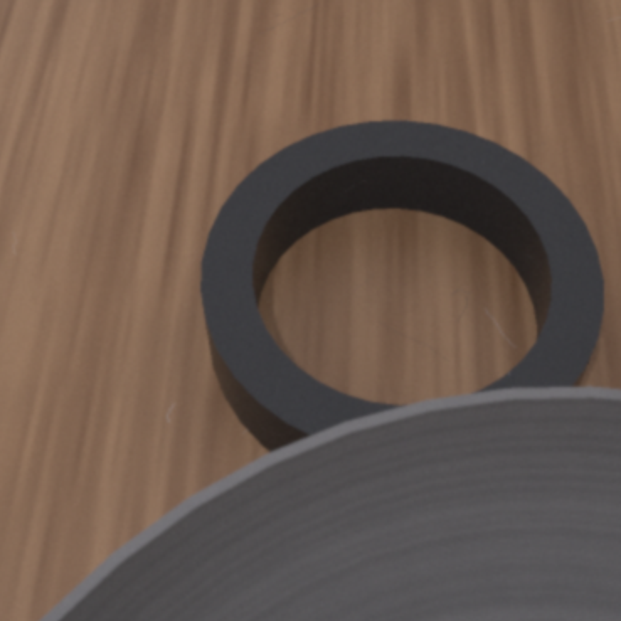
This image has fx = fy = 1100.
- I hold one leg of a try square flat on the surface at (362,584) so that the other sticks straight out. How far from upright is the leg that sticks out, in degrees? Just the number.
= 61
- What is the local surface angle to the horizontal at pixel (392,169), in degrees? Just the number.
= 90
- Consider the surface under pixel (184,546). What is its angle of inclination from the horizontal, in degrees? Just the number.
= 81
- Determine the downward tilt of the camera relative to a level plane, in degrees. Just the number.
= 58
